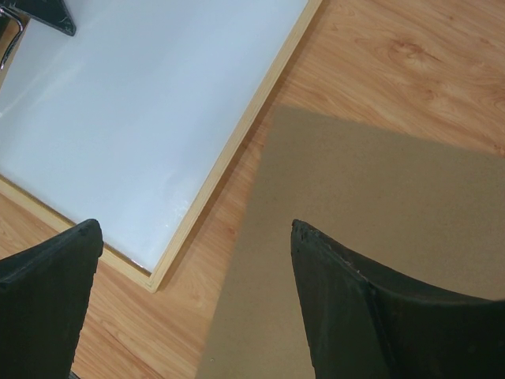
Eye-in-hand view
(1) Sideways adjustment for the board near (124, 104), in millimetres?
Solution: left 101 millimetres
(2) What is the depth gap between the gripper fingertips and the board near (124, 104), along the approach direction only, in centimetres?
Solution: 28.2 centimetres
